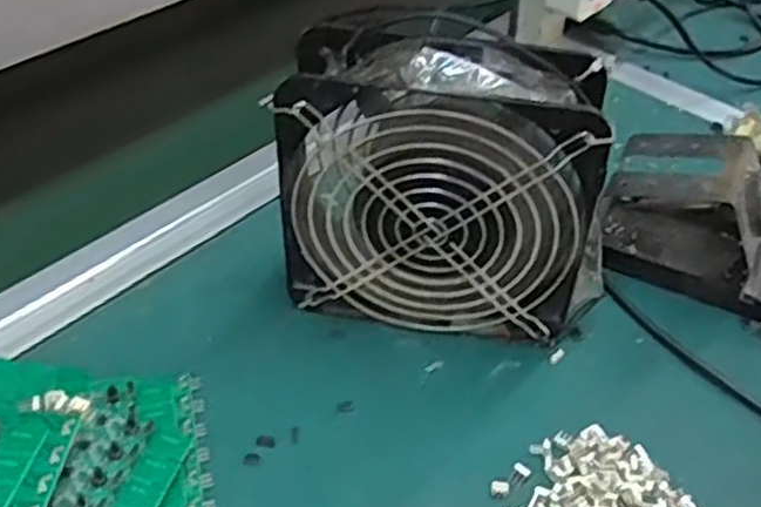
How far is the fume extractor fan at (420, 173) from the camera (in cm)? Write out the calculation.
Edges: (275, 151), (611, 151)
Physical size ≈ 16.7 cm
Apparent size = 611 - 275 = 336 px
Focal length ≈ 810 px
Distance = focal length × physical size / apparent size = 810 × 16.7 / 336 = 40.3 cm
